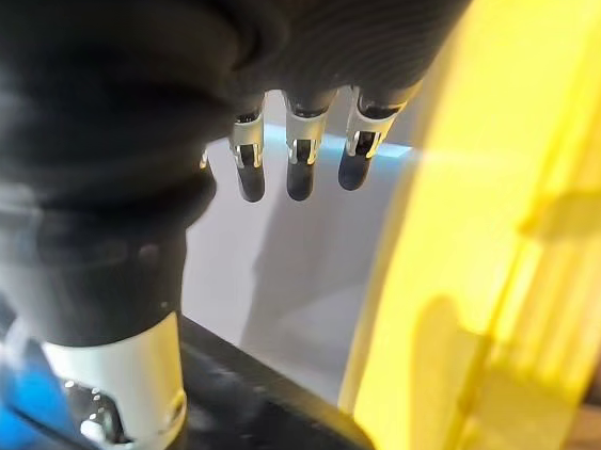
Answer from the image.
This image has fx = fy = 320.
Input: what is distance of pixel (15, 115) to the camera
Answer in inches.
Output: 1.8 inches, roughly.
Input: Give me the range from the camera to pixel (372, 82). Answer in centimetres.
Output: Around 8.9 centimetres.
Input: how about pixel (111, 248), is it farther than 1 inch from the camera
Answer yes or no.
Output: yes
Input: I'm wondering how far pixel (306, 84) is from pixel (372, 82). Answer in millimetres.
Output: It comes to 21 millimetres.
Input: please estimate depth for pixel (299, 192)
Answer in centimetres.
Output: Pixel (299, 192) sits about 19.4 centimetres away.
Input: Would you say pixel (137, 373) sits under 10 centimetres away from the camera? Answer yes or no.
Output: yes
